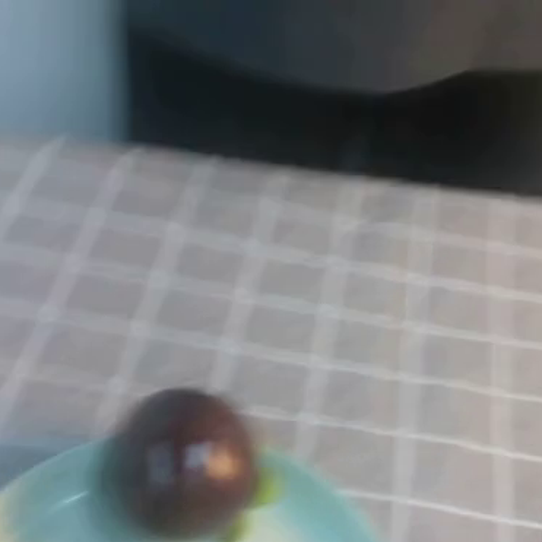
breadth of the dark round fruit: 5.9 cm
